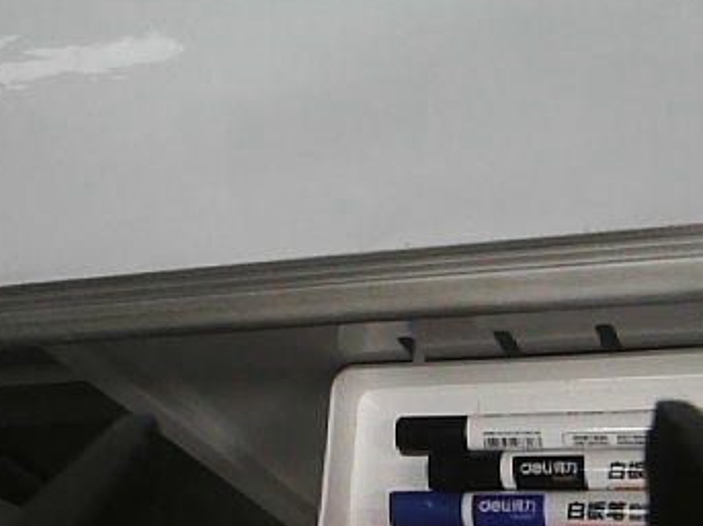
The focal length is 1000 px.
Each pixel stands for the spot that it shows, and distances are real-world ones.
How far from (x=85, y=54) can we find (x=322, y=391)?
0.747ft

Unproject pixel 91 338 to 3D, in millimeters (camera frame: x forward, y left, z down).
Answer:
(317, 80, 23)

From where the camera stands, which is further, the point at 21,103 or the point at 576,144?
the point at 21,103

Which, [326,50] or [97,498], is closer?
[97,498]

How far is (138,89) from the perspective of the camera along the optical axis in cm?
28.5

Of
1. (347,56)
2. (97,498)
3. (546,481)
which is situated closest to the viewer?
(97,498)

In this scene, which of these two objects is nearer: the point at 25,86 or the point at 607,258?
the point at 607,258

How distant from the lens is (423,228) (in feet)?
0.890

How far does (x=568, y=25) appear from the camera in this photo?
0.784 ft

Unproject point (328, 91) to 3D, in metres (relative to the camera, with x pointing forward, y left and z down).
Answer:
(0.266, 0.006, -0.046)

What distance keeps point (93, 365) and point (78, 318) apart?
0.487 feet

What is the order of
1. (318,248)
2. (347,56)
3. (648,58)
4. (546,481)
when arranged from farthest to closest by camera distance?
(546,481), (318,248), (347,56), (648,58)

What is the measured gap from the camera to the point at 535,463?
394 mm

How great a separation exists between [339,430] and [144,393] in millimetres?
107

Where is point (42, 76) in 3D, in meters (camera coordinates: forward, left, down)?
(0.294, 0.089, -0.054)

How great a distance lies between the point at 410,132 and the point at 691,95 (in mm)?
71

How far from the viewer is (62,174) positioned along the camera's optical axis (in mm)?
304

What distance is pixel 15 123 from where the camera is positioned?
30.3cm

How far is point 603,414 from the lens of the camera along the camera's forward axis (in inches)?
15.38

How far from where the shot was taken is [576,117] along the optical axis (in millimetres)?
246

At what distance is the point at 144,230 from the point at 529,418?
0.181 metres

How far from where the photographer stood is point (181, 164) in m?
0.289

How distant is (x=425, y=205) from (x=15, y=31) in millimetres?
129
